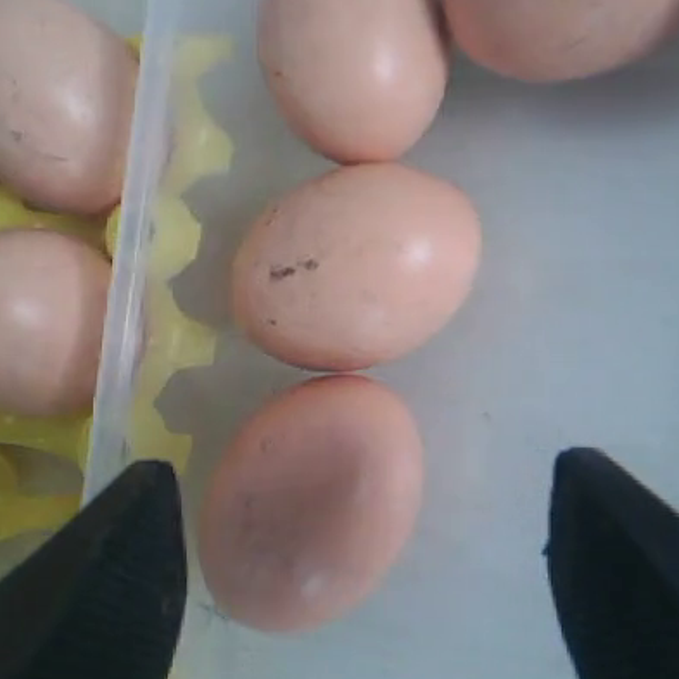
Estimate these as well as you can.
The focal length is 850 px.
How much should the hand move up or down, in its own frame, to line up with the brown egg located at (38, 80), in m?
up by 0.05 m
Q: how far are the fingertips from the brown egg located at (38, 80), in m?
0.12 m
